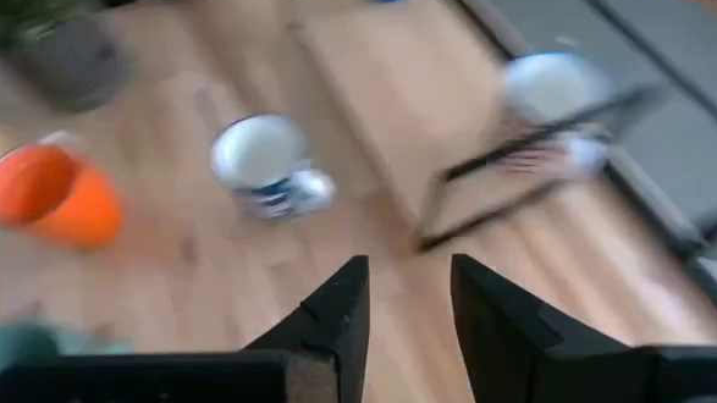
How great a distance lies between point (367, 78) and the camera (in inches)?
19.62

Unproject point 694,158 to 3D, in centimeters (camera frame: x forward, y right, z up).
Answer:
(148.1, 131.7, 17.0)

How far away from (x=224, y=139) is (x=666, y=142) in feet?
5.82

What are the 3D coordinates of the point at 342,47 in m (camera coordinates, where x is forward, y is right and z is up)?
(0.523, -0.020, 0.203)

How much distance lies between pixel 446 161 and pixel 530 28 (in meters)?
1.70

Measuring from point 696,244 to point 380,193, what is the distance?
35.0cm

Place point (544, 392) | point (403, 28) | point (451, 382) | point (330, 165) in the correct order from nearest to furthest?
point (544, 392) < point (451, 382) < point (330, 165) < point (403, 28)

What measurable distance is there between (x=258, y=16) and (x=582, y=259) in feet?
1.86

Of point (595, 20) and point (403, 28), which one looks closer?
point (403, 28)

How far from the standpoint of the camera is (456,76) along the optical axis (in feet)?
1.62

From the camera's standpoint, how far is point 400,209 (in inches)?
18.37

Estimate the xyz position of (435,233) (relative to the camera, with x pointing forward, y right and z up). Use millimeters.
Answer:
(406, 80, -33)

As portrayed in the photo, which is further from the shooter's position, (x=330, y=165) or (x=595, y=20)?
(x=595, y=20)

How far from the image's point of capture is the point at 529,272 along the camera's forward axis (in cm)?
42.8

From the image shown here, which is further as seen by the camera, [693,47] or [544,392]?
[693,47]

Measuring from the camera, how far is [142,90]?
55.9cm

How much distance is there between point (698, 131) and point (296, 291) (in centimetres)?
186.4

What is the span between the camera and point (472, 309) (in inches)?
3.36

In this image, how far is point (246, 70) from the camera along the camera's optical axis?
1.869ft

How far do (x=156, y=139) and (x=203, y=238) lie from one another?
0.16 m

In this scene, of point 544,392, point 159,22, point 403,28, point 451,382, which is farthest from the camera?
point 159,22

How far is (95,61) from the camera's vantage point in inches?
19.90

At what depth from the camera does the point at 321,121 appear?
0.53m
